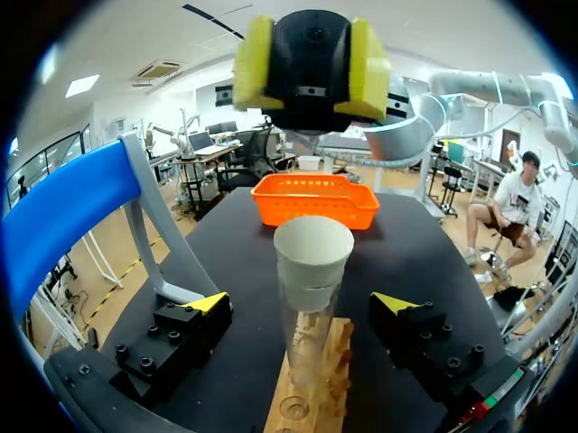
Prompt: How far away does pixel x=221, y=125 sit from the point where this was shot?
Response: 188.7 inches

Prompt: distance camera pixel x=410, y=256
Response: 14.0 inches

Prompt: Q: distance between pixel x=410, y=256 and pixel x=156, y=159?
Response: 136.5 inches

